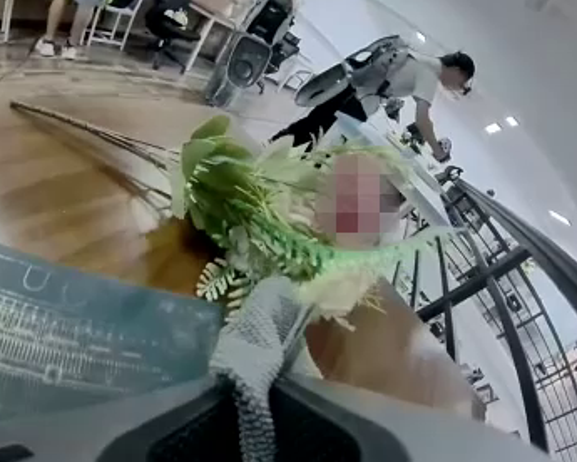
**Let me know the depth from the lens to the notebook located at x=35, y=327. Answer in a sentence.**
It's 2.5 inches away.

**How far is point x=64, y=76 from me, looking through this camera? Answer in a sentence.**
That's 50.8 inches.

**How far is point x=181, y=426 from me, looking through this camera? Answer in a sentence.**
Point x=181, y=426 sits about 2.2 inches away.

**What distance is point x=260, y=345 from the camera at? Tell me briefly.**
Estimated at 3.8 inches.

